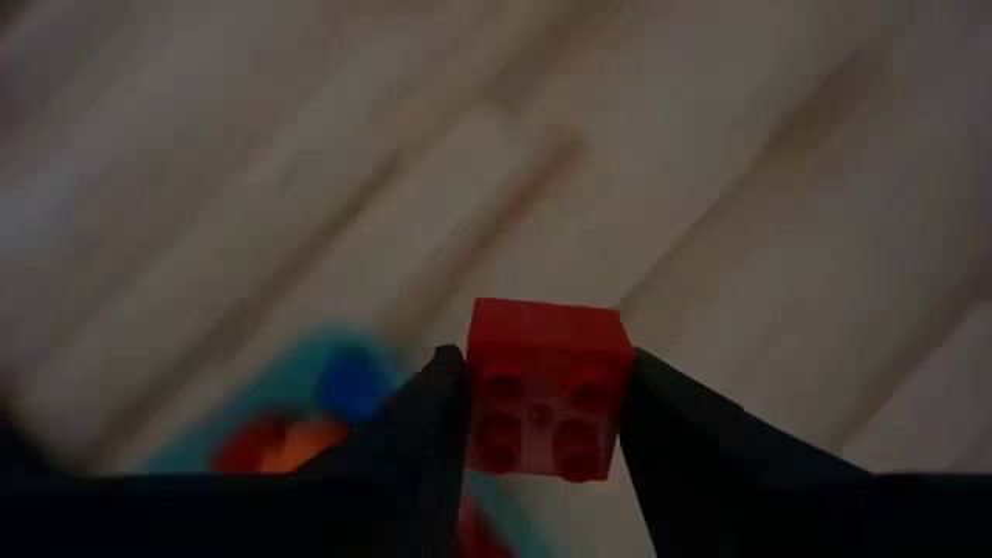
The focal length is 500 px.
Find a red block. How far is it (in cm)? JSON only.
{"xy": [546, 386], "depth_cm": 9.4}
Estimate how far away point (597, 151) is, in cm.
27.8
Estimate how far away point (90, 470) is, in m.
0.274
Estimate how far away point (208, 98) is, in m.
0.285
